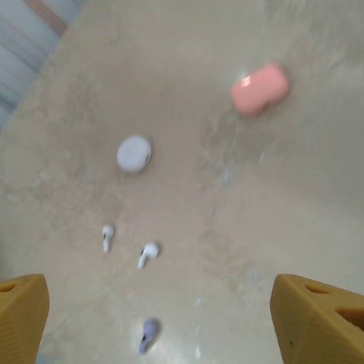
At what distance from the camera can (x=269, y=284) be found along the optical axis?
0.899 ft

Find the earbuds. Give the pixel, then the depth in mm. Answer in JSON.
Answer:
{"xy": [147, 254], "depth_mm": 332}

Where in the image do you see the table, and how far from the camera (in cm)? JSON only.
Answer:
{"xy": [280, 197], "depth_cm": 29.8}

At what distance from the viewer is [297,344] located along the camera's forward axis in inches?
3.23

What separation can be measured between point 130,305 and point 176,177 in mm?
157

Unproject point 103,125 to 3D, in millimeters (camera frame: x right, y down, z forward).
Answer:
(-124, -90, 465)

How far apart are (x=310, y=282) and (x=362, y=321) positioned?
1.4 centimetres

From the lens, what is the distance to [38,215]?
462 millimetres

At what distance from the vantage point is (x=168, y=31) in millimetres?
474

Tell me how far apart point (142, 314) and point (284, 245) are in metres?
0.16

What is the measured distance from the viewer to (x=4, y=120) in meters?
0.69

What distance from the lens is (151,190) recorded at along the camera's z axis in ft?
1.23

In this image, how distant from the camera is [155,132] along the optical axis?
16.05 inches

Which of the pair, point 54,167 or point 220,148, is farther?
point 54,167

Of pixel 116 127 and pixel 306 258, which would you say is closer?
pixel 306 258

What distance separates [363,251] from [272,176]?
101 millimetres

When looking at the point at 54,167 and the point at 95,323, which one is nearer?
the point at 95,323

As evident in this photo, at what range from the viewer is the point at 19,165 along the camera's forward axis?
54.3cm

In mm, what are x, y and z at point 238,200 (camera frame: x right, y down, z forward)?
(58, 19, 316)
